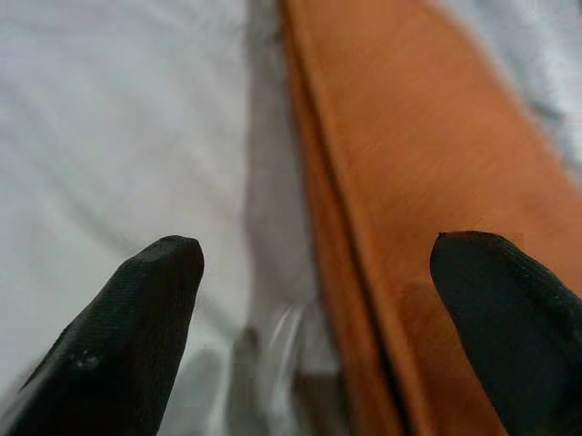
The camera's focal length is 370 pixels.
What depth does the camera see the surface at (287, 17) at? Answer: 28.2 centimeters.
Does the surface at (492, 376) fall at a range of less than 10 centimeters from the camera? Answer: Yes.
Now determine: the surface at (543, 223) or the surface at (337, 94), which is farther from the camera? Answer: The surface at (337, 94).
I'd like the distance from the camera to the surface at (289, 165). Answer: 26.4 centimeters.
Which sits further from the lens, the surface at (76, 136) or the surface at (257, 13)? Answer: The surface at (257, 13).
Between the surface at (289, 165) and the surface at (287, 17), what's the distance? Answer: 11.9 centimeters.
